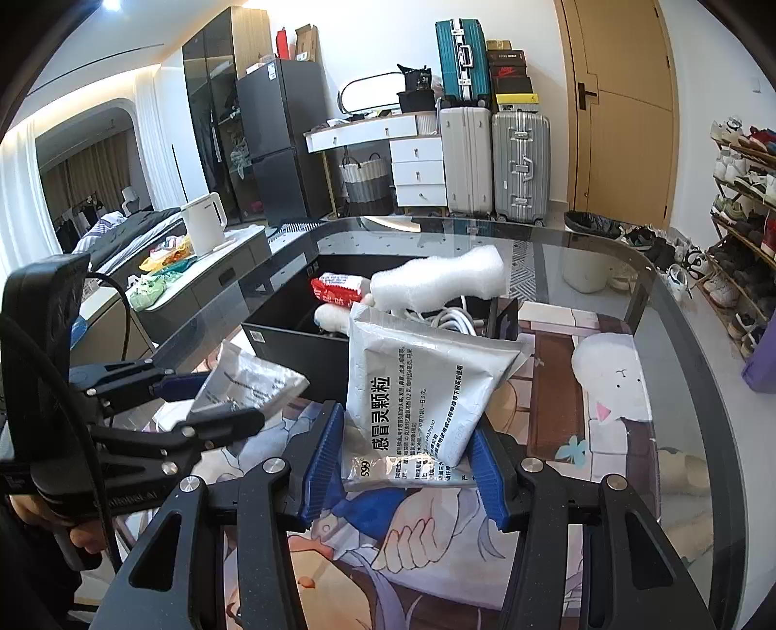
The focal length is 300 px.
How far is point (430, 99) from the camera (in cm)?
142.1
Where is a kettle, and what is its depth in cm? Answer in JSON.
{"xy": [203, 215], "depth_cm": 87.5}
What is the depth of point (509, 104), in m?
1.284
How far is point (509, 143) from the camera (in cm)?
136.8
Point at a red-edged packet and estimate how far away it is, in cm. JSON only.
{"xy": [340, 290], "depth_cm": 22.9}
